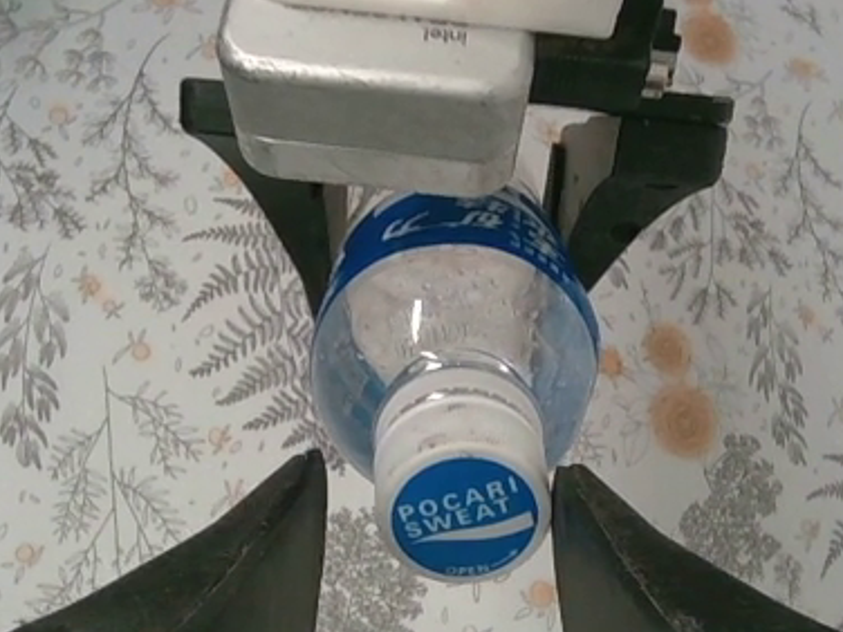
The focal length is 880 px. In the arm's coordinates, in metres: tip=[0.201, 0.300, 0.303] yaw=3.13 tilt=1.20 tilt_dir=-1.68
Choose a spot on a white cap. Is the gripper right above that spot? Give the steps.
White cap: at (460, 467)
Going straight down, the gripper lands at: (438, 481)
Offset right in the image ≈ 0.001 m
Offset up in the image ≈ 0.001 m
Image right, in the arm's axes = (cos(yaw), sin(yaw)) = (cos(3.13), sin(3.13)) = (-1.000, 0.012)
Image up, in the arm's axes = (-sin(yaw), cos(yaw)) = (-0.012, -1.000)
Move = offset right × image right + offset up × image up = 0.001 × (-1.000, 0.012) + 0.001 × (-0.012, -1.000) = (-0.001, -0.001) m
Goal = tip + move = (0.201, 0.300) + (-0.001, -0.001) = (0.200, 0.299) m
Distance to move = √((-0.001)² + (-0.001)²) = 0.001 m
Lined up (within 0.02 m)? 0.001 < 0.02, so yes
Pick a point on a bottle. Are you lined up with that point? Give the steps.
Bottle: at (456, 332)
Going straight down, the gripper lands at: (438, 481)
Offset right in the image ≈ 0.005 m
Offset up in the image ≈ 0.031 m
Image right, in the arm's axes = (cos(yaw), sin(yaw)) = (cos(3.13), sin(3.13)) = (-1.000, 0.012)
Image up, in the arm's axes = (-sin(yaw), cos(yaw)) = (-0.012, -1.000)
Move = offset right × image right + offset up × image up = 0.005 × (-1.000, 0.012) + 0.031 × (-0.012, -1.000) = (-0.005, -0.031) m
Goal = tip + move = (0.201, 0.300) + (-0.005, -0.031) = (0.196, 0.269) m
Distance to move = √((-0.005)² + (-0.031)²) = 0.031 m
Lined up (within 0.02 m)? 0.031 ≥ 0.02, so no
